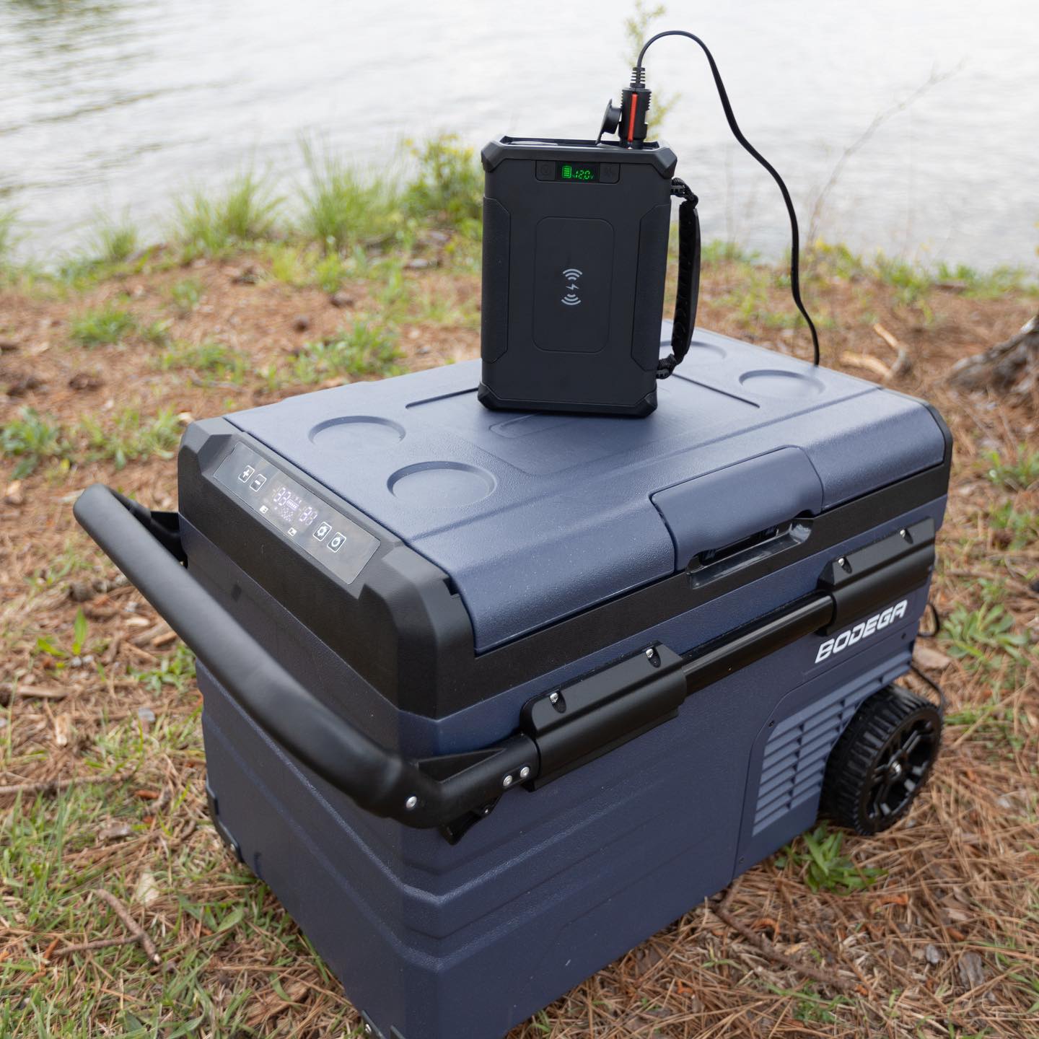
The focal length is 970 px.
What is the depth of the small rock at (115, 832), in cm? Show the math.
Edges: (98, 833), (132, 829)
True size ≈ 6.0 cm
Size in pixels = √((132 − 98)² + (833 − 829)²) = 34 px
Distance from the camera = focal length × true size ÷ size in pixels = 970 × 6.0 ÷ 34 = 171.2 cm
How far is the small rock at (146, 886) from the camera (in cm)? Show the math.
Edges: (147, 870), (147, 907)
True size ≈ 6.2 cm
Size in pixels = 907 − 870 = 37 px
Distance from the camera = focal length × true size ÷ size in pixels = 970 × 6.2 ÷ 37 = 162.5 cm
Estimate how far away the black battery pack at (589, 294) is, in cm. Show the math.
Edges: (577, 140), (577, 413)
True size ≈ 36.8 cm
Size in pixels = 413 − 140 = 273 px
Distance from the camera = focal length × true size ÷ size in pixels = 970 × 36.8 ÷ 273 = 130.8 cm
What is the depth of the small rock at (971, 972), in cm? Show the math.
Edges: (967, 951), (973, 988)
True size ≈ 5.7 cm
Size in pixels = √((973 − 967)² + (988 − 951)²) = 37 px
Distance from the camera = focal length × true size ÷ size in pixels = 970 × 5.7 ÷ 37 = 149.4 cm
